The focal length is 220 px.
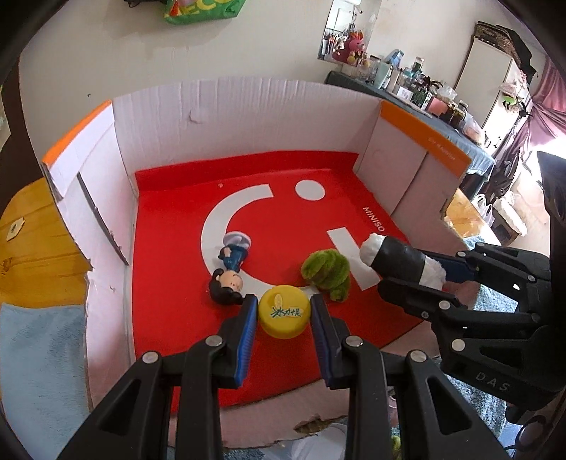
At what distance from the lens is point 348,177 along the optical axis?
254 mm

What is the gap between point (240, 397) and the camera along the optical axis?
10.2 centimetres

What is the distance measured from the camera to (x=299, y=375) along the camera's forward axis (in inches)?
4.58

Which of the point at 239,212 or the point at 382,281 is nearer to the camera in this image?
the point at 382,281

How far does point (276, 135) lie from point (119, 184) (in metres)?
0.16

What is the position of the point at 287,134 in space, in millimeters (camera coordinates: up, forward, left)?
(113, 203, -5)

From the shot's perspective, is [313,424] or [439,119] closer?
[313,424]

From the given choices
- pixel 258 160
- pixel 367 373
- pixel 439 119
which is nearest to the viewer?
pixel 367 373

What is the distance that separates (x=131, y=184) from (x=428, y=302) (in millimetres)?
265

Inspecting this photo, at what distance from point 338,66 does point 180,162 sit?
121.3 cm

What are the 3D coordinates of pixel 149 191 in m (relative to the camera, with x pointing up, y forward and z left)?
(0.055, 0.187, 0.137)

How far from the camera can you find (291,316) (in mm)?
111

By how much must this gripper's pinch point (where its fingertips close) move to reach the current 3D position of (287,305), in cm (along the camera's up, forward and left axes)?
(0.2, -1.7, -0.2)

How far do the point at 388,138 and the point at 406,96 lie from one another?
3.613 feet

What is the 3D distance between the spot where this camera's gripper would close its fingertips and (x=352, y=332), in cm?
5.7

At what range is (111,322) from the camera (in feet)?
0.32

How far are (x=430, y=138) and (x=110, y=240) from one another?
283 millimetres

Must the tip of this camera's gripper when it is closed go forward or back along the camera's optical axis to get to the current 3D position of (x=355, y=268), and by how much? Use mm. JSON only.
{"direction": "forward", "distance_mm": 43}

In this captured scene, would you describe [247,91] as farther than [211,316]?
Yes

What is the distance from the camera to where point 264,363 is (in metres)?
0.12

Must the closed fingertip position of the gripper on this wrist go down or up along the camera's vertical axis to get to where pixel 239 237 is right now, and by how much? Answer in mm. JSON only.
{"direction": "up", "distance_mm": 40}

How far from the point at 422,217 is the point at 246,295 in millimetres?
184

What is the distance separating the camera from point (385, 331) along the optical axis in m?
0.14

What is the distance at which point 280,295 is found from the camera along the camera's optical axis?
0.12 m

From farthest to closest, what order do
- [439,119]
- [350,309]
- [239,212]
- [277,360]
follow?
[439,119], [239,212], [350,309], [277,360]

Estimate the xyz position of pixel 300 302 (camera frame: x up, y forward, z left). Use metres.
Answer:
(-0.031, 0.115, -0.009)

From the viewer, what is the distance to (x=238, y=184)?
0.21m
